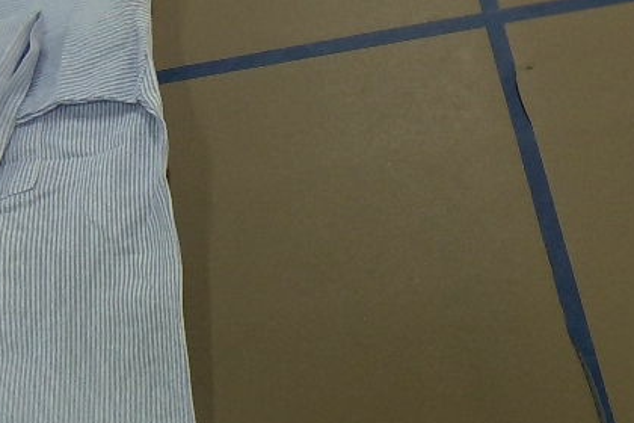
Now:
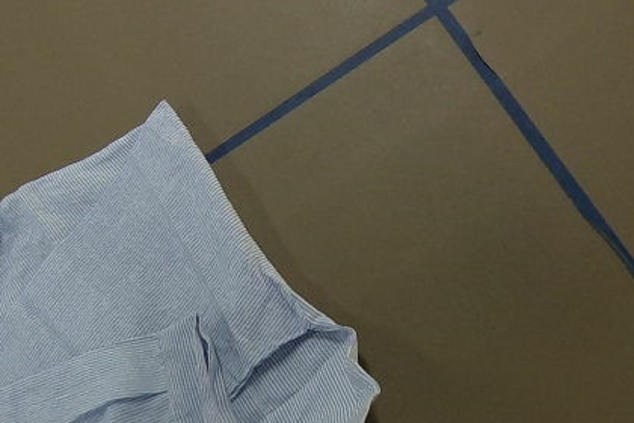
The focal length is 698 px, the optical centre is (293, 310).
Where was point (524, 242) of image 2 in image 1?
[484, 338]
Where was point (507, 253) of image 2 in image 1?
[458, 342]
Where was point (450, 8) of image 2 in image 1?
[506, 26]
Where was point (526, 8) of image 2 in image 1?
[595, 62]
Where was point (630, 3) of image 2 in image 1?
out of view
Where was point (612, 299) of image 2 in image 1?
out of view
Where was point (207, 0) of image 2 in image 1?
out of view
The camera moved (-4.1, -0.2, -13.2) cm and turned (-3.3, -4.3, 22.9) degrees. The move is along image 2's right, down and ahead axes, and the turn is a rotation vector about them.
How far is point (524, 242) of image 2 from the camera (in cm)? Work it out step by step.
Match in image 1: (484, 338)
Lens distortion: small
Corrected for the turn = (484, 338) rotated by (3.3, 4.3, -22.9) degrees = (528, 210)
Disparity in y = 210 - 242 = -32 px
Pixels from centre = 210 - 310 = -100 px
Depth = (focal length · move down - pixels from centre · move ahead) / disparity = (698 · (-0.2) - (-100) · (-13.2)) / (-32) = (-139.6 - 1320) / (-32) = -1459.6 / (-32) = 45.6 cm
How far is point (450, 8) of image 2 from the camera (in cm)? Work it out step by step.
Match in image 1: (506, 26)
Lens distortion: small
Corrected for the turn = (506, 26) rotated by (3.3, 4.3, -22.9) degrees = (427, -102)
Disparity in y = -102 - 8 = -110 px
Pixels from centre = -102 - 310 = -412 px
Depth = (focal length · move down - pixels from centre · move ahead) / disparity = (698 · (-0.2) - (-412) · (-13.2)) / (-110) = (-139.6 - 5438.4) / (-110) = -5578 / (-110) = 50.7 cm
